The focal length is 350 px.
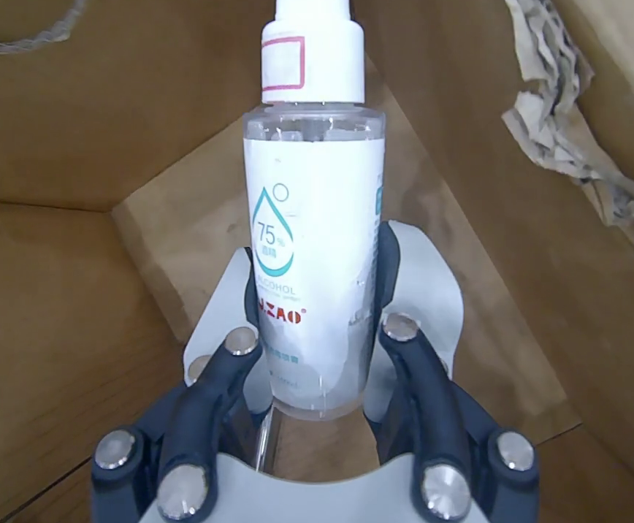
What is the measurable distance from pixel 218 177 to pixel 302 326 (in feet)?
0.57

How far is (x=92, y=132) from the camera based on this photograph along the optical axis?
0.592ft

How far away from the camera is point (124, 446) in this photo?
0.07 metres

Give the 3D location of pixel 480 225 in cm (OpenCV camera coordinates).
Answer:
(9.2, -1.8, 19.5)

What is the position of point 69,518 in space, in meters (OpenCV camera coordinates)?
(-0.106, 0.110, 0.156)

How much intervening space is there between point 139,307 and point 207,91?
15.1 centimetres

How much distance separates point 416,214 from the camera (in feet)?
0.73

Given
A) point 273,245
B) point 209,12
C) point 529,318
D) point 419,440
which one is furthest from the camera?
point 529,318

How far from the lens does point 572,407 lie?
21.7 cm

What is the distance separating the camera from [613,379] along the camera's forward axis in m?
0.13

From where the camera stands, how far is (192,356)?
0.09m

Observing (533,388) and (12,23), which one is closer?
(12,23)

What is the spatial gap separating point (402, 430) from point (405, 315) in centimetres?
2.5

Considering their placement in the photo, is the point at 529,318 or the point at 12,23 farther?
the point at 529,318

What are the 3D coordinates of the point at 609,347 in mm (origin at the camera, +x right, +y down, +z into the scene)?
(103, 31, 120)

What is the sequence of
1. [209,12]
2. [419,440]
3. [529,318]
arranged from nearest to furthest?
[419,440]
[209,12]
[529,318]

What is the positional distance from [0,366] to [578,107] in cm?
23.2

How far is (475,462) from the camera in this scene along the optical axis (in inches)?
2.90

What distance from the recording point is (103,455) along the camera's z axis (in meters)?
0.07

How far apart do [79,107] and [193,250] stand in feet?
0.39

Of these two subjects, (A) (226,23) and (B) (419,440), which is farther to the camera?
(A) (226,23)

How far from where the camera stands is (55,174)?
196 mm

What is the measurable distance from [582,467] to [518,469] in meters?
0.18
